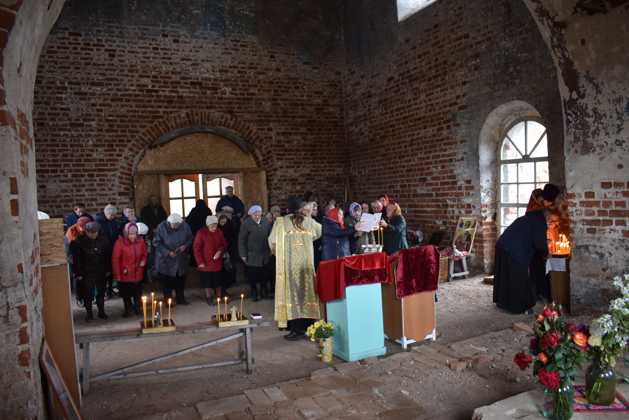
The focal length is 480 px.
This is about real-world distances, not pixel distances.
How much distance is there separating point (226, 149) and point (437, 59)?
5.27 m

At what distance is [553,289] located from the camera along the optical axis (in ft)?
20.7

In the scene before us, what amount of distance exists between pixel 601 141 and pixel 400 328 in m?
2.97

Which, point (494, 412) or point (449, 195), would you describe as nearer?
point (494, 412)

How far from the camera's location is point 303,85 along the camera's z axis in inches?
464

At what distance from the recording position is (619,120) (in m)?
5.06

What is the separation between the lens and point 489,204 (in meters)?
8.48

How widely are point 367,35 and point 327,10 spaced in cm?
162

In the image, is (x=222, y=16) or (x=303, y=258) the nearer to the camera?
(x=303, y=258)

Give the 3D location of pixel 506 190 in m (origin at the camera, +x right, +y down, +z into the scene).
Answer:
(3.33, -0.33, 8.41)

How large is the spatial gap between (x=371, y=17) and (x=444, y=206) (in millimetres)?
4718

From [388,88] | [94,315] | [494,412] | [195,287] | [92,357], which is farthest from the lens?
[388,88]

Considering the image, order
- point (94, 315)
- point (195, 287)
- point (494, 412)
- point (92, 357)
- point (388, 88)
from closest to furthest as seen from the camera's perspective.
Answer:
point (494, 412) → point (92, 357) → point (94, 315) → point (195, 287) → point (388, 88)

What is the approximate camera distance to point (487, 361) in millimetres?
4512

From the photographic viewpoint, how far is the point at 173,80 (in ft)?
35.0

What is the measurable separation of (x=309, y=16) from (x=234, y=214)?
5254 mm

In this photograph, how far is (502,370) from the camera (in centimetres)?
434

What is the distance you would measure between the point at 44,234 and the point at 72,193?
6961 mm

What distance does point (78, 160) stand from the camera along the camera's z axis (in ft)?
32.7

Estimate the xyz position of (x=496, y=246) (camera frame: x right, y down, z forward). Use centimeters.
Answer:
(240, 48, 637)

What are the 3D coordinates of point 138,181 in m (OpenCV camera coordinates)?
(-3.94, -0.63, 10.84)

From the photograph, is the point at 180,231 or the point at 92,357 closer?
the point at 92,357

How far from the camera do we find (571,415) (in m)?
2.99
